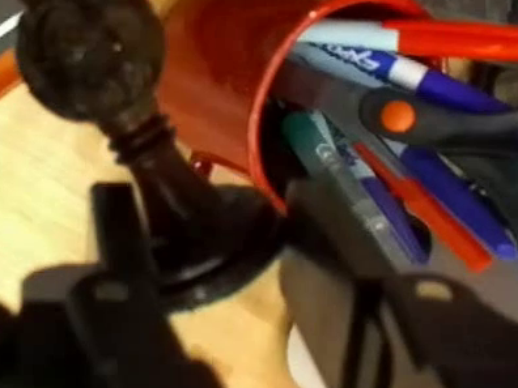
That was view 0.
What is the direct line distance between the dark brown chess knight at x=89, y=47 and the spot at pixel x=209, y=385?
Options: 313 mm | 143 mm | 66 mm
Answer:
66 mm
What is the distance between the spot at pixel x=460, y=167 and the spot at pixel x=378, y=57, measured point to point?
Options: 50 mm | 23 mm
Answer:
50 mm
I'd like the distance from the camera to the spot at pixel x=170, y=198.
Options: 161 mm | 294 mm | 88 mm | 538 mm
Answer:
161 mm
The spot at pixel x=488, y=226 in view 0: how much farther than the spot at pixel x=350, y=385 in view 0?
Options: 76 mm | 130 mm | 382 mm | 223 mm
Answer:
223 mm
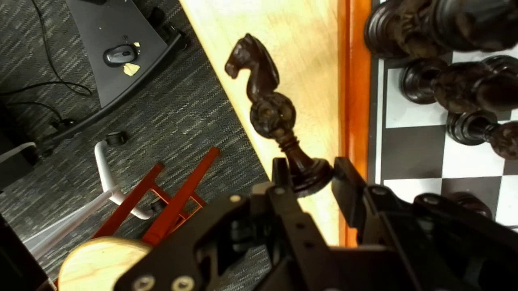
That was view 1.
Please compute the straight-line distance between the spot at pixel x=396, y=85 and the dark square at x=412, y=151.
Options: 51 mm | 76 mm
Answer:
51 mm
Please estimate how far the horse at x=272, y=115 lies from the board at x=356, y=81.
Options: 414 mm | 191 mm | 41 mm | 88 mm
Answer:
88 mm
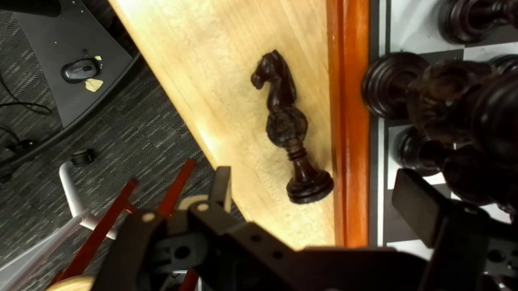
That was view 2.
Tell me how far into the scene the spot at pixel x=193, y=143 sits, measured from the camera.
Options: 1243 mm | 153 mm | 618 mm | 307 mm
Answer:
1243 mm
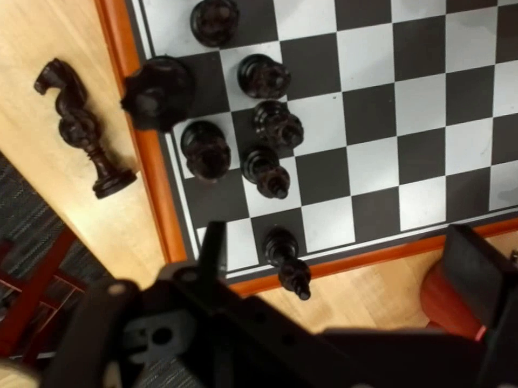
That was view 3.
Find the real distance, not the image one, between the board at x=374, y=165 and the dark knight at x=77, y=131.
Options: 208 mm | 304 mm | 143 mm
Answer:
208 mm
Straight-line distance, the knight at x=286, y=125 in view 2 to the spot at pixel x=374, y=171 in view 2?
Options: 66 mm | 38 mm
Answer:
66 mm
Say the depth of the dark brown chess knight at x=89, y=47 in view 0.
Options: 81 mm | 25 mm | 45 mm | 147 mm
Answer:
147 mm
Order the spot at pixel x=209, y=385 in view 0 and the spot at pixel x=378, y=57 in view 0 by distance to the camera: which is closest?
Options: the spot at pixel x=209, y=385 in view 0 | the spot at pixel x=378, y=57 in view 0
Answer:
the spot at pixel x=209, y=385 in view 0
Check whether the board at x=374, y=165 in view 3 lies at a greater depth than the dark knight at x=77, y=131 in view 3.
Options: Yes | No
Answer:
Yes
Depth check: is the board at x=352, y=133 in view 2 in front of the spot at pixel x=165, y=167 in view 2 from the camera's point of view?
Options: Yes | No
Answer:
Yes
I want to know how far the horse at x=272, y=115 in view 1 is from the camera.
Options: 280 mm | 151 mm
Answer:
151 mm
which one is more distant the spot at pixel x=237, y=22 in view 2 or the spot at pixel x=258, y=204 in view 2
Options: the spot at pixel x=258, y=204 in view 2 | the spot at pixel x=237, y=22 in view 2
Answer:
the spot at pixel x=258, y=204 in view 2
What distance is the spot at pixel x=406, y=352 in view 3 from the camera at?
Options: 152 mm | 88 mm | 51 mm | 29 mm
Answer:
88 mm
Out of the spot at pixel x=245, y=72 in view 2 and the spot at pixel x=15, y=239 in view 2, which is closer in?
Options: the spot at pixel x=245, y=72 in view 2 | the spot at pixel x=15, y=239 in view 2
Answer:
the spot at pixel x=245, y=72 in view 2
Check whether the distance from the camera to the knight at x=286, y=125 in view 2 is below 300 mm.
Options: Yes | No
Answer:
Yes
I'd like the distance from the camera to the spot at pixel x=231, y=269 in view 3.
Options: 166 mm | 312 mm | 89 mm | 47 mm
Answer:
312 mm
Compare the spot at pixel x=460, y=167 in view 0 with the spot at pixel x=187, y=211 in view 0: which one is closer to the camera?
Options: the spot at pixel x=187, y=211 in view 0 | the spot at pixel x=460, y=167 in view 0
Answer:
the spot at pixel x=187, y=211 in view 0
